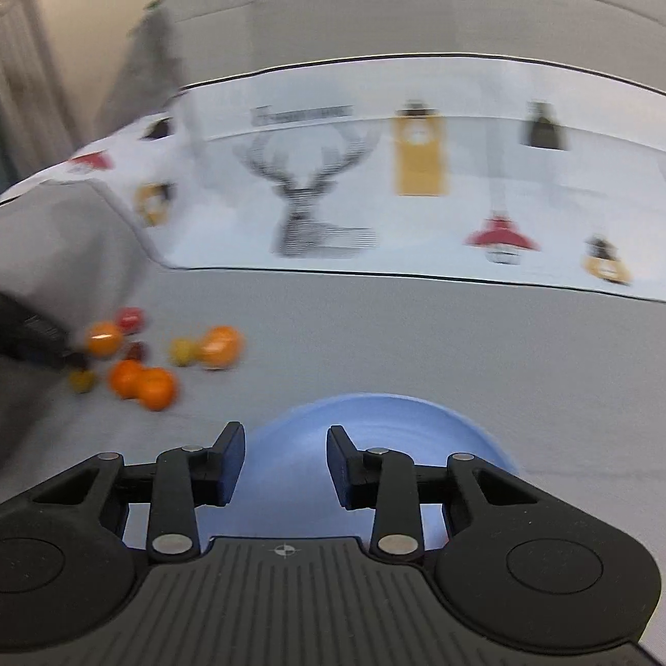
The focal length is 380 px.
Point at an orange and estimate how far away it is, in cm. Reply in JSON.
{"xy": [157, 392], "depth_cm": 31.3}
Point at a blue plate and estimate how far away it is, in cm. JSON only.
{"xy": [285, 491], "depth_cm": 24.6}
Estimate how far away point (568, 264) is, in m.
0.340
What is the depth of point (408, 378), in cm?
29.7
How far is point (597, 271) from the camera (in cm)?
32.2
